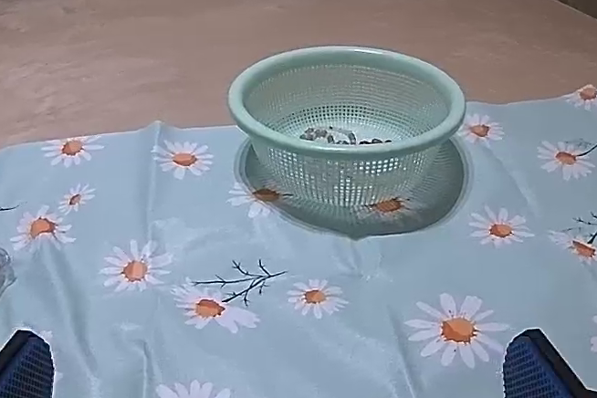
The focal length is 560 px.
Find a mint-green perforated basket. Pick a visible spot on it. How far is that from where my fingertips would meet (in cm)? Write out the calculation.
Where the fingertips would meet: pixel (273, 324), depth: about 13.1 cm
Mint-green perforated basket: pixel (375, 116), depth: about 58.4 cm
Forward = object depth - fingertip depth = 58.4 - 13.1 = 45.3 cm
Right of the fingertips: about 10.6 cm
Down from the fingertips: about -9.9 cm
Straight-line distance = sqrt(forward^2 + right^2 + down^2) = sqrt(45.3^2 + 10.6^2 + (-9.9)^2) = 47.6 cm
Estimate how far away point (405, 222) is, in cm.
45.8
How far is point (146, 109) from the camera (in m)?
0.628
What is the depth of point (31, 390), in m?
0.103
